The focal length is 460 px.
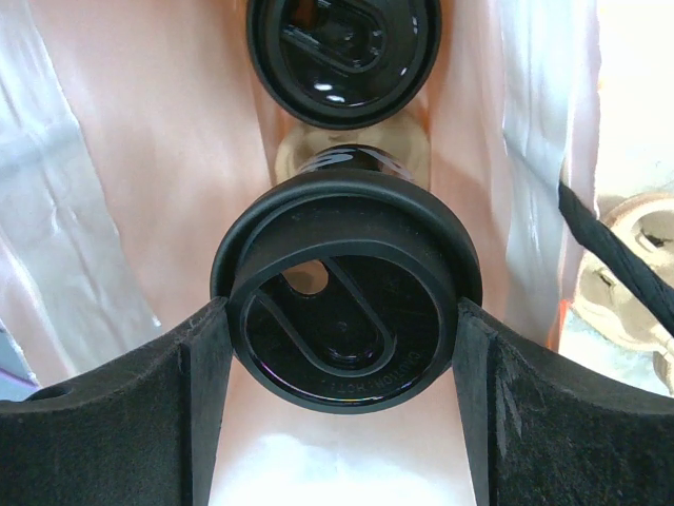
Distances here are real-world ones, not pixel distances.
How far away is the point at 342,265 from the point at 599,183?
30.7 cm

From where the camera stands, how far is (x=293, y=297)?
14.0 centimetres

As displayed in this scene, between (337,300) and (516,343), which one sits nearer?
(516,343)

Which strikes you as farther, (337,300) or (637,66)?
(637,66)

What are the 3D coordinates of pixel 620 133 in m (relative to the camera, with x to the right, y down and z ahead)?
(0.213, -0.090, 0.337)

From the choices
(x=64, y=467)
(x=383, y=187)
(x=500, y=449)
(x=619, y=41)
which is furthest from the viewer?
(x=619, y=41)

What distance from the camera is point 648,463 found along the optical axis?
0.052m

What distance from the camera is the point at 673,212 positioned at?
0.301 metres

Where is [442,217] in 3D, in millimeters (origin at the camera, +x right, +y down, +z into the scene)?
(30, -10, 131)

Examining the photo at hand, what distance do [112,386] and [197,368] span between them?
3.0 centimetres

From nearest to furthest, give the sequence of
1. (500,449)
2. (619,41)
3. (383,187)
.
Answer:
(500,449), (383,187), (619,41)

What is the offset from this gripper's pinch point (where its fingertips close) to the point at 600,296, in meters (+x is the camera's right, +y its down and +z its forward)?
(0.200, 0.016, 0.193)

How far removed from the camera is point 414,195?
0.428 feet

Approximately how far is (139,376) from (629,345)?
0.362m

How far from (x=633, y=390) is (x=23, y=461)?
88 millimetres

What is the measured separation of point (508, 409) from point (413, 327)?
48mm

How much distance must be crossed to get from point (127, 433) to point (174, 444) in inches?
0.84

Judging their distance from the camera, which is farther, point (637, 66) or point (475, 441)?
point (637, 66)

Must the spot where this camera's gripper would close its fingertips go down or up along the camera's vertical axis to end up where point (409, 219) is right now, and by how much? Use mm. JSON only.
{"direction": "up", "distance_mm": 27}

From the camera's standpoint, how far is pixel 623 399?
0.068m

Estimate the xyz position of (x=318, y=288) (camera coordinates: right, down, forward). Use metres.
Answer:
(-0.006, 0.011, 0.140)

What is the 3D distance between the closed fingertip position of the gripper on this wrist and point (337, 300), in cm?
0.9

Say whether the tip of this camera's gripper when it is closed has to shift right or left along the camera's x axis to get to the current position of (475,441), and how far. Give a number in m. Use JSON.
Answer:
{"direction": "right", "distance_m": 0.034}

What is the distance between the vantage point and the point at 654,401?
67 mm

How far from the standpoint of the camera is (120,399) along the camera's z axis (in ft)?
0.239

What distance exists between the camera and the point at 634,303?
0.351 metres

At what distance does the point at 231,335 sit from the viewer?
139 mm
